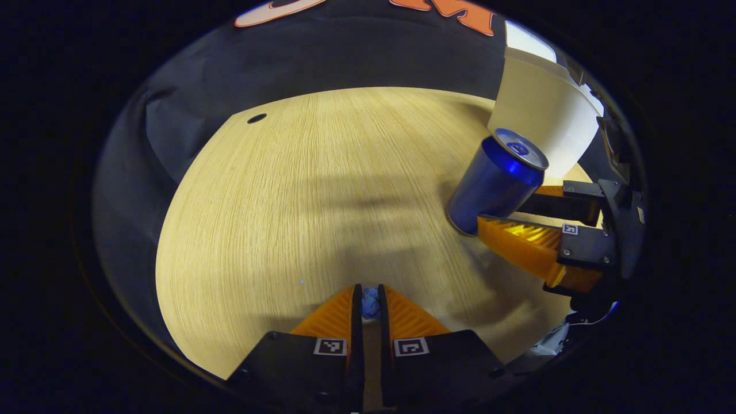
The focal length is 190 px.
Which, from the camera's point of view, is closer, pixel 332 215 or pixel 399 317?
pixel 399 317

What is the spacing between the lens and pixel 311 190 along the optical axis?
8.11 inches

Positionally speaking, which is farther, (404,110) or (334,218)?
(404,110)

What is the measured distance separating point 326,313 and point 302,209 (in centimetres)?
13.5

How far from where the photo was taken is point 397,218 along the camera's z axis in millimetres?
184

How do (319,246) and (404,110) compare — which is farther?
(404,110)

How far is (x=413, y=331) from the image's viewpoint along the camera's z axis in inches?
2.72

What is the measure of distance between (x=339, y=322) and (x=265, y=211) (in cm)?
16.9

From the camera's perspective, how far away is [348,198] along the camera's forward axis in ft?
0.651

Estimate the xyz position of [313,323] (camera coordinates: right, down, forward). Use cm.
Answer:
(-2.7, 6.4, 7.4)

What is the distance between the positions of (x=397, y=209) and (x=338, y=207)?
0.202 feet

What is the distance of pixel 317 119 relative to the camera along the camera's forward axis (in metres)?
0.302

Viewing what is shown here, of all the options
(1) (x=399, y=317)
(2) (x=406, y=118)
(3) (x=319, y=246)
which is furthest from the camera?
(2) (x=406, y=118)

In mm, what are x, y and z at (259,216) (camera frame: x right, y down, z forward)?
(-125, 6, 188)

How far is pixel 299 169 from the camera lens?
22.7 cm

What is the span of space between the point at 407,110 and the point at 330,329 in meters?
0.404

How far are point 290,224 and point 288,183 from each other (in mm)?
66

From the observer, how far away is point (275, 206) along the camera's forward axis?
0.194 m

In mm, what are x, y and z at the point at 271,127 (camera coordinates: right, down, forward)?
(-196, -193, 300)

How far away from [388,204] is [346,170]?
76 millimetres

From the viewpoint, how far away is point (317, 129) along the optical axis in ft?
0.919

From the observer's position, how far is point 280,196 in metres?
0.202

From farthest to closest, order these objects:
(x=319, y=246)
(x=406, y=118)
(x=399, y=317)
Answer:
1. (x=406, y=118)
2. (x=319, y=246)
3. (x=399, y=317)
